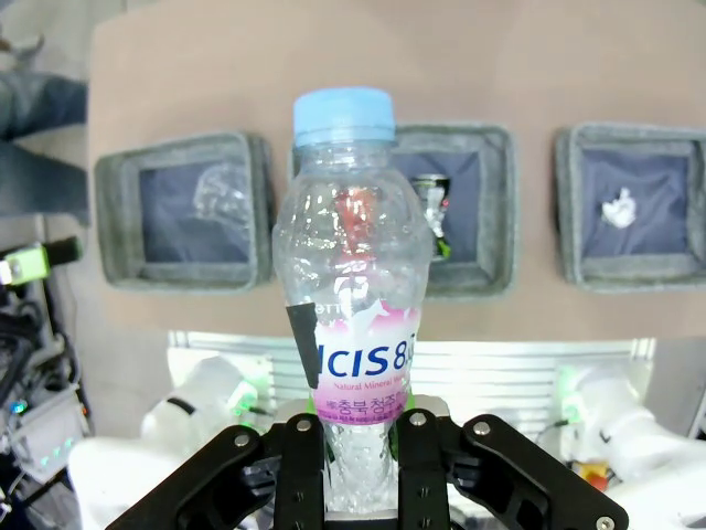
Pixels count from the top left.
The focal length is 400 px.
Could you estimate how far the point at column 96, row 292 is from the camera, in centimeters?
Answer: 177.5cm
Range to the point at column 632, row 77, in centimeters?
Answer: 45.6cm
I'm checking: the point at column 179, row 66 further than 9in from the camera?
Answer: Yes
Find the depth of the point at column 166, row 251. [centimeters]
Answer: 63.1cm
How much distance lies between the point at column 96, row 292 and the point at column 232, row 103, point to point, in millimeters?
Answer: 1687mm
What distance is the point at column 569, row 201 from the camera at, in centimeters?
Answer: 46.4cm
